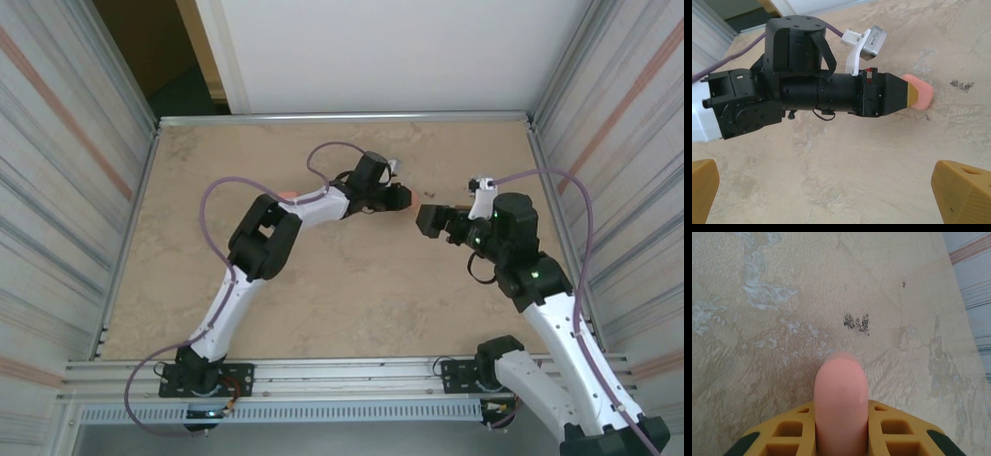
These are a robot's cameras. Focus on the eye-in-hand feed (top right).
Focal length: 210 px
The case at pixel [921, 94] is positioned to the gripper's right.
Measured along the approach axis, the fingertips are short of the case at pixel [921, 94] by 0.23 m.
